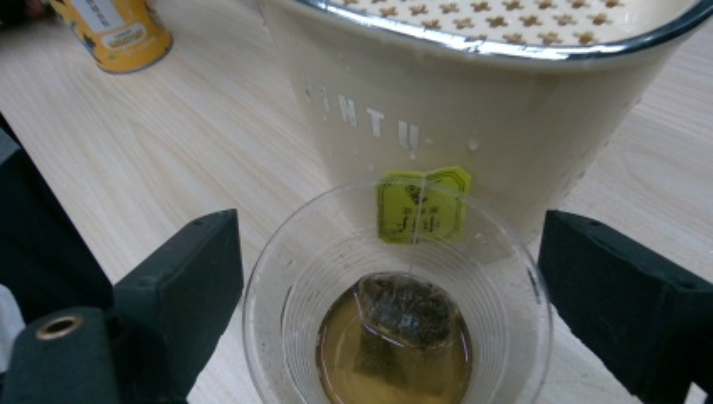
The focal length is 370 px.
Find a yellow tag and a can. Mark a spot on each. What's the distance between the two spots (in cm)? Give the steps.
Yellow tag: pixel (422, 212), depth ≈ 11.2 cm
Can: pixel (116, 27), depth ≈ 27.8 cm
Difference in the image plane ≈ 24.6 cm
Depth difference = 27.8 - 11.2 = 16.6 cm
Total distance = √(difference in the image plane² + depth difference²) = √(24.6² + 16.6²) = 29.7 cm
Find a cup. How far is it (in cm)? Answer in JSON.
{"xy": [337, 243], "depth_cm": 12.0}
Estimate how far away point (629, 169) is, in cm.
21.1
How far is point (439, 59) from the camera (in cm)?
8.2
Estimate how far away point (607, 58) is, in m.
0.076
